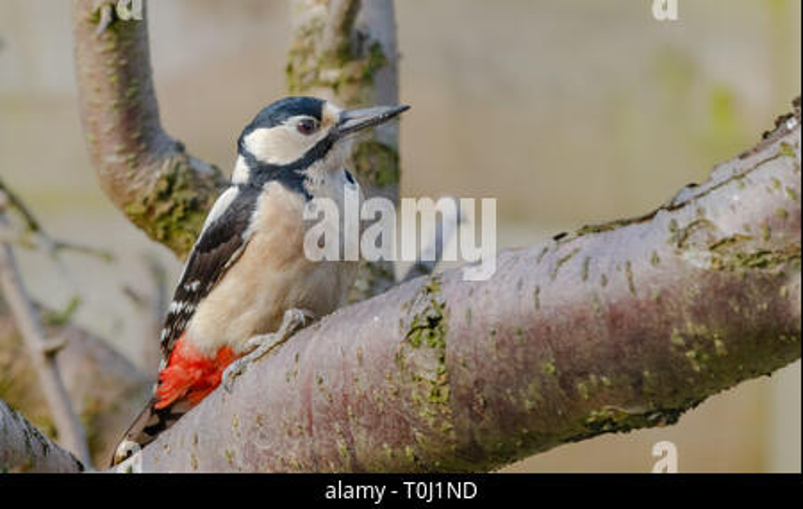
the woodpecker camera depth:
28 inches
